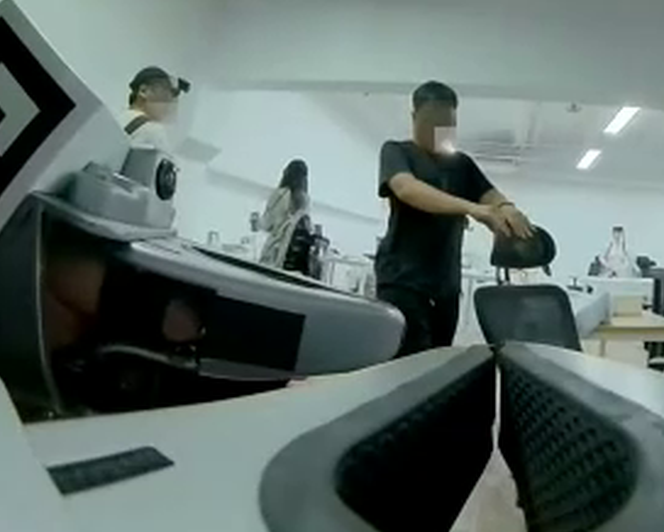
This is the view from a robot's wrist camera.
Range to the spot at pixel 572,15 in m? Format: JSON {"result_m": 1.82}
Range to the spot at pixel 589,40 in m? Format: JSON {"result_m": 1.81}
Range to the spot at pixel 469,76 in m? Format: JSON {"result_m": 2.26}
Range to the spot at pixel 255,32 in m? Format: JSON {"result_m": 3.00}
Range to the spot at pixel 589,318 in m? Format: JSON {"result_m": 1.35}
